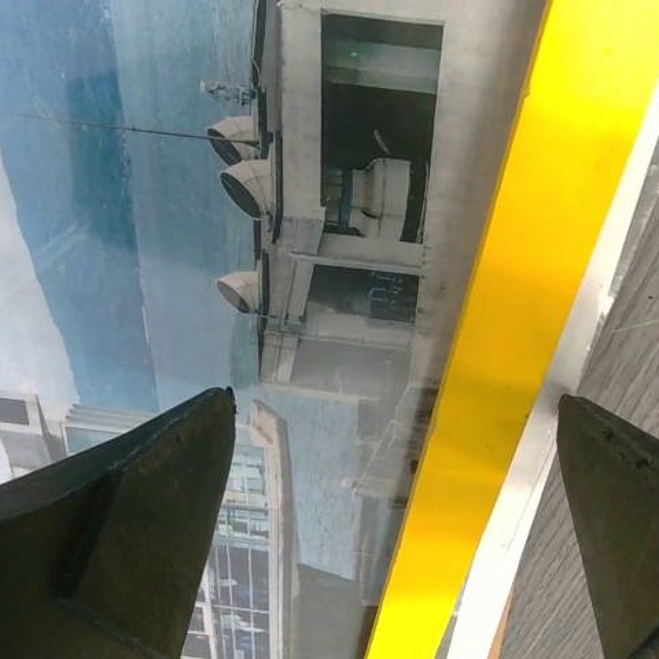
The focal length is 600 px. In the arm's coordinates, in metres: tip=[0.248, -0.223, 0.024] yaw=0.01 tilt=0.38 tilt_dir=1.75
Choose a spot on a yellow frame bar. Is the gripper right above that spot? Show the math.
Yellow frame bar: pixel (604, 40)
Spot straight below the gripper: (396, 392)
Error right in the image ≈ 0.037 m
Error up in the image ≈ 0.083 m
Image right, in the arm's axes = (cos(yaw), sin(yaw)) = (cos(0.01), sin(0.01)) = (1.000, 0.010)
Image up, in the arm's axes = (-sin(yaw), cos(yaw)) = (-0.010, 1.000)
Move = error right × image right + error up × image up = 0.037 × (1.000, 0.010) + 0.083 × (-0.010, 1.000) = (0.036, 0.083) m
Target = tip + move = (0.248, -0.223) + (0.036, 0.083) = (0.284, -0.140) m
Distance to move = √(0.036² + 0.083²) = 0.090 m
Lined up (within 0.02 m)? 0.090 ≥ 0.02, so no
